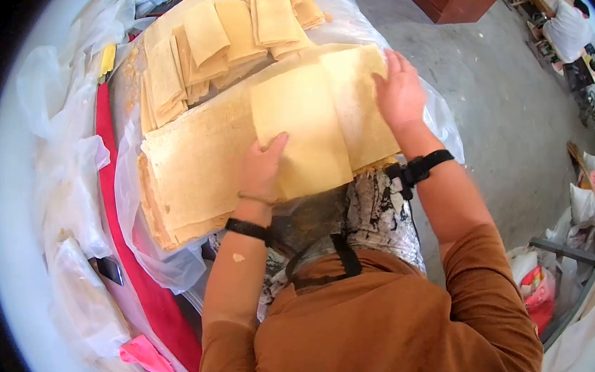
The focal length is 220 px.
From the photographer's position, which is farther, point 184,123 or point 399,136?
point 184,123

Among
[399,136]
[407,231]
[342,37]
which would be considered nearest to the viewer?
[399,136]

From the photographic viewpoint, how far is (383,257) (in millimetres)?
405

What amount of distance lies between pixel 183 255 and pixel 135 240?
0.541ft

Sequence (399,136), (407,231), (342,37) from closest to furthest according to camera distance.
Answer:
(399,136) < (407,231) < (342,37)

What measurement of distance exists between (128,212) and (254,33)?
54.8cm

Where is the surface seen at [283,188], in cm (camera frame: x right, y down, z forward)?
(-2.7, 0.5, 41.4)

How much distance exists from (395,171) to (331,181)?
12.9cm

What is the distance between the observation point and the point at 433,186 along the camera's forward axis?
281mm

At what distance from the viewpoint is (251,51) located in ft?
1.486

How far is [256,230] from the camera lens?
107.6 centimetres

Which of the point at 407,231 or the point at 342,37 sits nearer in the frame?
the point at 407,231

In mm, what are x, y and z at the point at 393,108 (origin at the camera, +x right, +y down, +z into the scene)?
(156, -132, 324)

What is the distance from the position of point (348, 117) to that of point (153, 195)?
0.547 metres

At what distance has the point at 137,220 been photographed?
51.8 centimetres

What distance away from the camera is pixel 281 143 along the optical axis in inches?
15.13

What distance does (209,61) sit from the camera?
0.436 metres

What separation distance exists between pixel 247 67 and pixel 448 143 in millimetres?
571

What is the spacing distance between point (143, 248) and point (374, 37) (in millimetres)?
887

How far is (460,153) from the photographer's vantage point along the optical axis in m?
0.464

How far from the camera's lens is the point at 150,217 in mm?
545

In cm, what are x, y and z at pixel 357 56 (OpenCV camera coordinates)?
(12.1, -27.9, 39.7)
